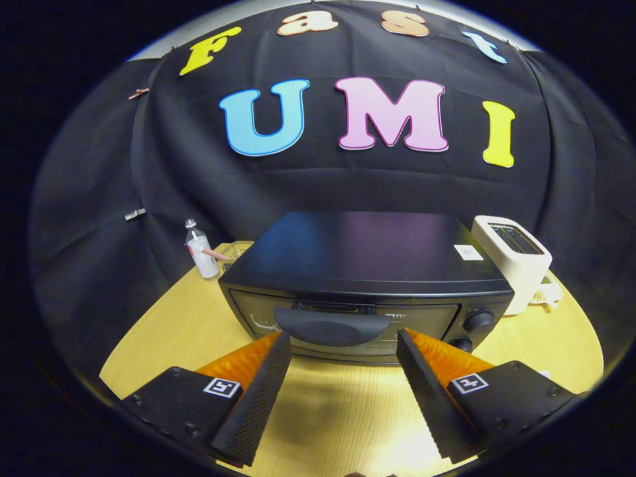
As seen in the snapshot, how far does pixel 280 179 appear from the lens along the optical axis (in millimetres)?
739

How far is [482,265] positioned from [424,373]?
0.585ft

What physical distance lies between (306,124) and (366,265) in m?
0.65

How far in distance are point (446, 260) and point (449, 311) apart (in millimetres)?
70

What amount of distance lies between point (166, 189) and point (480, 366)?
1.04 metres

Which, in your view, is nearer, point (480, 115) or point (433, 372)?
point (433, 372)

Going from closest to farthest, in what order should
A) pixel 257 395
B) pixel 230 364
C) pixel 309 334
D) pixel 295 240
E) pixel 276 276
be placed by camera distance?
pixel 257 395, pixel 230 364, pixel 309 334, pixel 276 276, pixel 295 240

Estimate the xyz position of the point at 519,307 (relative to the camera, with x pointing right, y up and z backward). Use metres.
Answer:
(0.385, -0.150, -0.261)

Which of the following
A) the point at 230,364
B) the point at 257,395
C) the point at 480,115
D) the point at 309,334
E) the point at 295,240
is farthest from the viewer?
the point at 480,115

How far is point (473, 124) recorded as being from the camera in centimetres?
54.0

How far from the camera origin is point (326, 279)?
20.6 centimetres

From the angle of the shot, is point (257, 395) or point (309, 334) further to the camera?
point (309, 334)

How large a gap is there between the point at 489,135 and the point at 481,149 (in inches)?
3.53

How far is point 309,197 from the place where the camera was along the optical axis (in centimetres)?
75.9

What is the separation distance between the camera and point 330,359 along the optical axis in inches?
10.72

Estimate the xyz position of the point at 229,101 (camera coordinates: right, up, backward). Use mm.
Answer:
(-349, 590, -601)

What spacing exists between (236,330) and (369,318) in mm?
309

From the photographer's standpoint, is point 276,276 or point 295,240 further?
point 295,240

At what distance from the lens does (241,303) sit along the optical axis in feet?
0.75

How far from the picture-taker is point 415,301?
0.17m

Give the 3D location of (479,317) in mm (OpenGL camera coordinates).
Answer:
(156, -88, -155)

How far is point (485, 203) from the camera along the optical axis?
2.208 ft

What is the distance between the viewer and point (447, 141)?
0.59m
